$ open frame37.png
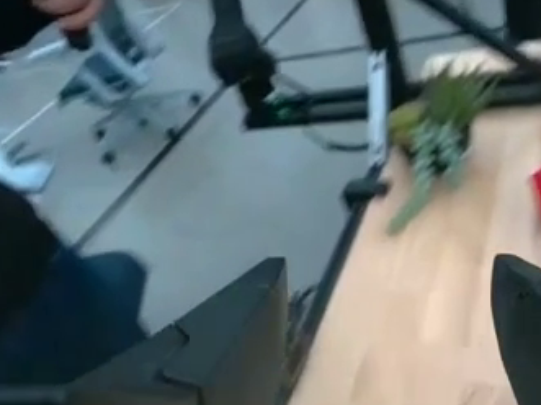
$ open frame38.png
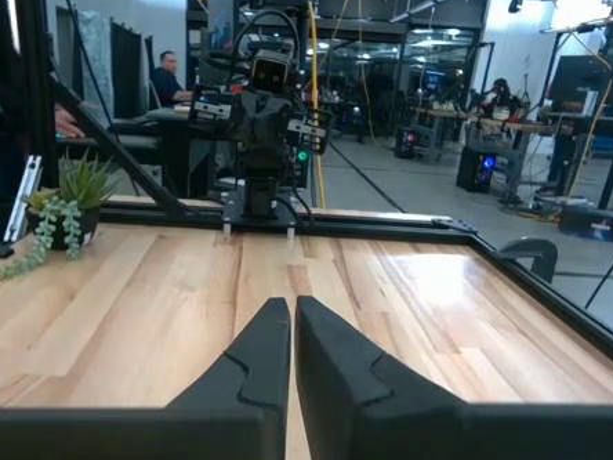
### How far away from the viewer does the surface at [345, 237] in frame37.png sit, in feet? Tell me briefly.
Maybe 2.0ft.

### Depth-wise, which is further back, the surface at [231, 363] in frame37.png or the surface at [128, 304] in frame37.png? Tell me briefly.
The surface at [128, 304] in frame37.png, it's more distant.

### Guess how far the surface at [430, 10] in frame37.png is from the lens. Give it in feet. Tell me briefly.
Depth: 2.1ft.

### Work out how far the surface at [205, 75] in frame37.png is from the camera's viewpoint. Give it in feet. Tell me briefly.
The surface at [205, 75] in frame37.png sits about 11.8ft away.

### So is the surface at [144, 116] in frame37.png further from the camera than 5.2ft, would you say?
yes

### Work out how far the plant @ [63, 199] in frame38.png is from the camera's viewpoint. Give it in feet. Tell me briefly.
The depth is 1.9ft.

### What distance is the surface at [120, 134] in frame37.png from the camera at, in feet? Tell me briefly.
11.2ft, roughly.

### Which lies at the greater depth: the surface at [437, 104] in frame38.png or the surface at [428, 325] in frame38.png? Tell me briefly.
I'd go with the surface at [437, 104] in frame38.png.

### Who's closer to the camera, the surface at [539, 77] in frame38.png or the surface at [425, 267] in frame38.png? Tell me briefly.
The surface at [425, 267] in frame38.png is nearer the lens.

